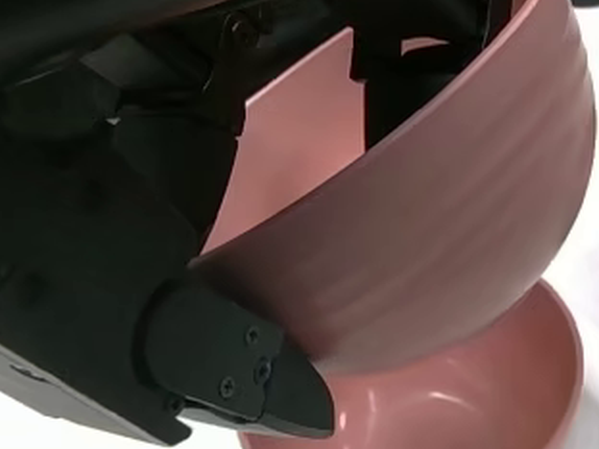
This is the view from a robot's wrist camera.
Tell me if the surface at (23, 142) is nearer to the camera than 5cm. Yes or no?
no
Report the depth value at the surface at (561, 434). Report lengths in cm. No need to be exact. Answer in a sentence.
The camera sees the surface at (561, 434) at a depth of 22cm.
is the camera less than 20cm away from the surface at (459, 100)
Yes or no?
yes
